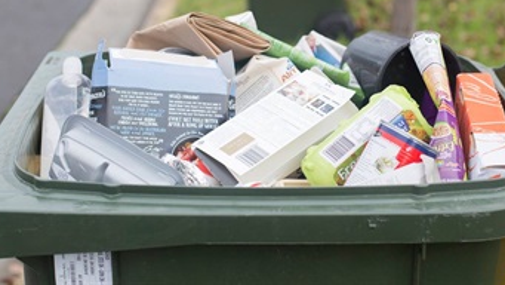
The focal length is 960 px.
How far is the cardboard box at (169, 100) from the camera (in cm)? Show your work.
Edge pixels: (90, 100), (232, 100)
Actual size ≈ 32.7 cm
Size in pixels = 232 - 90 = 142 px
Distance from the camera = focal length * actual size / size in pixels = 960 * 32.7 / 142 = 221.1 cm
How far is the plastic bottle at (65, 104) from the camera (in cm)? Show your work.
Edge pixels: (75, 56), (43, 178)
Actual size ≈ 31.0 cm
Size in pixels = sqrt((75 - 43)^2 + (178 - 56)^2) = 126 px
Distance from the camera = focal length * actual size / size in pixels = 960 * 31.0 / 126 = 236.2 cm
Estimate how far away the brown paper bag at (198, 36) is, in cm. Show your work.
Edge pixels: (136, 31), (268, 48)
Actual size ≈ 34.3 cm
Size in pixels = sqrt((268 - 136)^2 + (48 - 31)^2) = 133 px
Distance from the camera = focal length * actual size / size in pixels = 960 * 34.3 / 133 = 247.6 cm
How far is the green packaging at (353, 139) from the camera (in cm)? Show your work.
Edge pixels: (302, 174), (419, 106)
Actual size ≈ 29.2 cm
Size in pixels = sqrt((419 - 302)^2 + (174 - 106)^2) = 135 px
Distance from the camera = focal length * actual size / size in pixels = 960 * 29.2 / 135 = 207.6 cm
